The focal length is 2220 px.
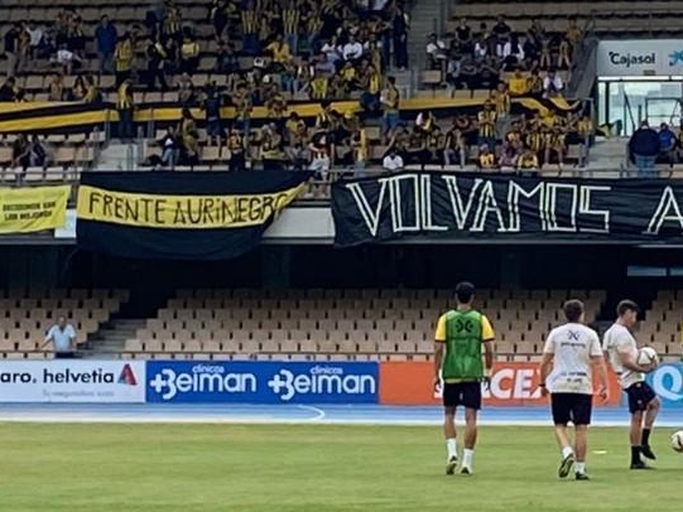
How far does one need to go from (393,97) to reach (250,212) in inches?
192

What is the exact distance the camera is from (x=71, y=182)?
165 ft

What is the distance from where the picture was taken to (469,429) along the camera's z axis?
2316cm

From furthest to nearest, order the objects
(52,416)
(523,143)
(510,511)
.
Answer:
(523,143), (52,416), (510,511)

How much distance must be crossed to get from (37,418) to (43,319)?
36.1ft

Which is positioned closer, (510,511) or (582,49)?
(510,511)

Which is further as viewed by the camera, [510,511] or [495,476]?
[495,476]

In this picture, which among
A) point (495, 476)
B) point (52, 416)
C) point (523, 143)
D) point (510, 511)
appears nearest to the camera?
point (510, 511)

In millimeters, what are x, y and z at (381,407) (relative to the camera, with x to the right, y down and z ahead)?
(825, 3115, 45382)

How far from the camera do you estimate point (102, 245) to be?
163 feet

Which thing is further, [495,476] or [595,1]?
[595,1]

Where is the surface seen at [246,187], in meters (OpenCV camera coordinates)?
(-2.07, -1.51, 49.01)

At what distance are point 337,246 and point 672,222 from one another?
24.4 feet

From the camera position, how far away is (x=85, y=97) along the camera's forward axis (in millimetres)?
54010

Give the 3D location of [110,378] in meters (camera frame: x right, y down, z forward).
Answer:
(-4.93, 2.64, 47.78)

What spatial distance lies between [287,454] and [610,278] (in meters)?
24.5

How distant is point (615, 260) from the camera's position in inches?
2027

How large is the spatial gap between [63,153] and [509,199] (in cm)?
1157

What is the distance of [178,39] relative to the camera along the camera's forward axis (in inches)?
2175

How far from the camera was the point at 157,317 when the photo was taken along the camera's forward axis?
52.5 meters

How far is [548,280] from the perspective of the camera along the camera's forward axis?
51984mm

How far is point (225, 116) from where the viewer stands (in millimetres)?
52172

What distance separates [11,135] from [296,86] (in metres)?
6.94
